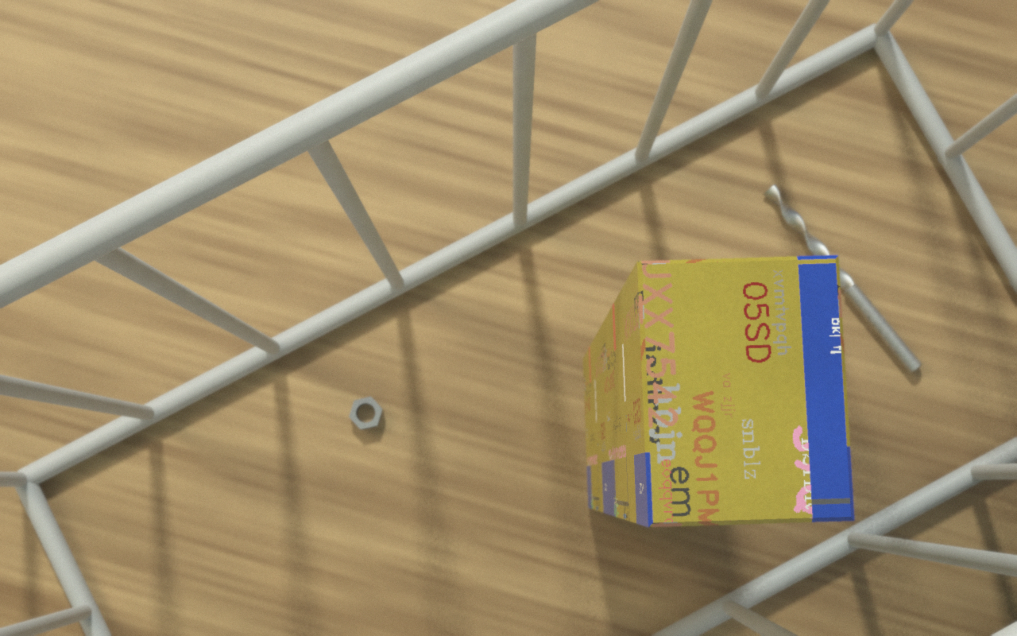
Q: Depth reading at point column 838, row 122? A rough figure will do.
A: 0.46 m.
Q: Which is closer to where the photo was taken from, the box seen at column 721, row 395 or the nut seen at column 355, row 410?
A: The box.
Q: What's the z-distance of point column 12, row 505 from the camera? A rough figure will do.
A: 0.44 m.
